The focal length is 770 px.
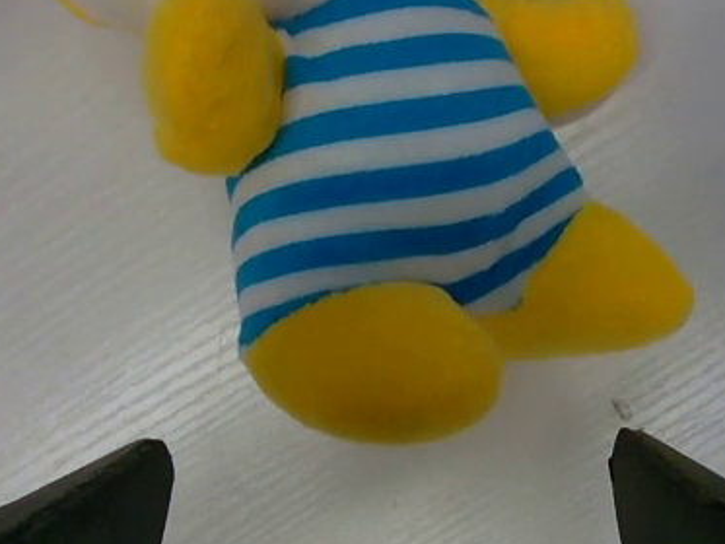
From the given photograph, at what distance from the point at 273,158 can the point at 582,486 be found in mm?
136

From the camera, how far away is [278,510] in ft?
0.754

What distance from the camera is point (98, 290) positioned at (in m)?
0.233

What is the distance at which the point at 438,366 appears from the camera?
140 mm

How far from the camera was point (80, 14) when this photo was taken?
0.505 feet

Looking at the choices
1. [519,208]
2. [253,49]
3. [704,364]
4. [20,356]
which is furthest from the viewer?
[20,356]

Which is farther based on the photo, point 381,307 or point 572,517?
point 572,517

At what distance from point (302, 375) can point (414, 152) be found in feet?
0.152

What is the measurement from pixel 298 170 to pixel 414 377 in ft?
0.144

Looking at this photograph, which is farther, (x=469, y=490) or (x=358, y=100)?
(x=469, y=490)

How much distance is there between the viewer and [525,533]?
0.723ft

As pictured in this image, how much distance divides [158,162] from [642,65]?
0.453 feet

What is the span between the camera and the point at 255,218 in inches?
5.90

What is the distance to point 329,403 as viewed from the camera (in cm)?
14.2

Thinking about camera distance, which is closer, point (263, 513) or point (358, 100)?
point (358, 100)

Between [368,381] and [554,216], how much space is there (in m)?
0.057

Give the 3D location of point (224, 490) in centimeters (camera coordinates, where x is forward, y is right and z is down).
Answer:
(23.2, -4.2, 6.7)

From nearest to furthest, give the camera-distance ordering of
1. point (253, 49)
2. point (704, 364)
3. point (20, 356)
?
point (253, 49) → point (704, 364) → point (20, 356)

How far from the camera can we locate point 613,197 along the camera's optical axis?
21.3 centimetres

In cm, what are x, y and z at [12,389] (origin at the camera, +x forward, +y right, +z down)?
(23.8, -10.7, 3.6)

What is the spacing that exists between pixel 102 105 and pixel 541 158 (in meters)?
0.133

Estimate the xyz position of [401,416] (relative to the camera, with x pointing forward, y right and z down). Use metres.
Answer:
(0.142, 0.007, 0.027)

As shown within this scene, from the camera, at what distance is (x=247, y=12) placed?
0.133 m
